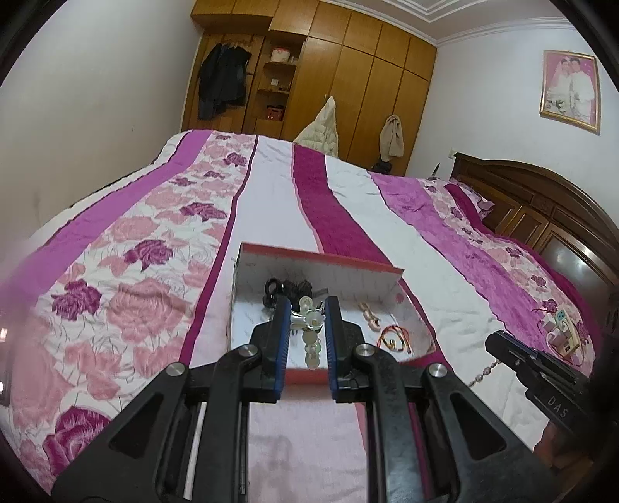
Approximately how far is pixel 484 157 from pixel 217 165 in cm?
202.2

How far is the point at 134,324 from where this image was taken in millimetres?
237

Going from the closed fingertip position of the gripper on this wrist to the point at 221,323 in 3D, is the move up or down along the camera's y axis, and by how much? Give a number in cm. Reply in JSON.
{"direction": "down", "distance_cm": 6.6}

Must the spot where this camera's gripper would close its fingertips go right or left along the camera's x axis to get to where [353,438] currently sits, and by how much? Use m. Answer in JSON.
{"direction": "right", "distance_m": 0.052}

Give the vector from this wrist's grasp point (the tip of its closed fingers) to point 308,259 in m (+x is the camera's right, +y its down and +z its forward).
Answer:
(0.006, -0.016, 0.213)

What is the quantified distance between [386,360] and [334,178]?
115.5cm

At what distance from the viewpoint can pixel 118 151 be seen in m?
1.466

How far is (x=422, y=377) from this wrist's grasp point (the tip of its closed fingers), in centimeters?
7.9

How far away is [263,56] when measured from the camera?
2257 millimetres

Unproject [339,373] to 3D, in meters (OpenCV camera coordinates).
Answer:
(0.011, 0.042, 0.070)

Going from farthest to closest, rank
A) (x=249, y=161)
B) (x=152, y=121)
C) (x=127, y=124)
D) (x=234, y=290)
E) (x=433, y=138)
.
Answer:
(x=433, y=138) > (x=152, y=121) > (x=127, y=124) > (x=249, y=161) > (x=234, y=290)

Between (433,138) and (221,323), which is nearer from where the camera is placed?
(221,323)

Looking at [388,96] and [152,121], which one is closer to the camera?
[152,121]

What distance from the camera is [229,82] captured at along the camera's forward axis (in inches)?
89.95

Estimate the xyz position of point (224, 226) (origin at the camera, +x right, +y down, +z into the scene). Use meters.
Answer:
(-0.176, -0.044, 0.498)

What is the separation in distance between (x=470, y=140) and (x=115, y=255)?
2.484 meters

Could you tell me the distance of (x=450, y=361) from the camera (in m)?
0.307

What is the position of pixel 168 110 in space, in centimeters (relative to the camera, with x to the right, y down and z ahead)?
(-160.2, -158.3, 210.5)

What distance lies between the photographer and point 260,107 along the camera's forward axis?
2582mm

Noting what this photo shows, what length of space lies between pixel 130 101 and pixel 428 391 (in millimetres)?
2409

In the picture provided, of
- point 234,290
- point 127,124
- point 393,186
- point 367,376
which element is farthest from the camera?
point 127,124

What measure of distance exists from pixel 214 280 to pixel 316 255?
16.3cm

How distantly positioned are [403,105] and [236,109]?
206.0 cm

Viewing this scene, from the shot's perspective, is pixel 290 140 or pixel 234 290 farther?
pixel 290 140

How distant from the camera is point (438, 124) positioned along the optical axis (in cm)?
208.8

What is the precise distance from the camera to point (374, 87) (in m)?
2.173

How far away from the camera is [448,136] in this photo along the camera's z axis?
6.319 ft
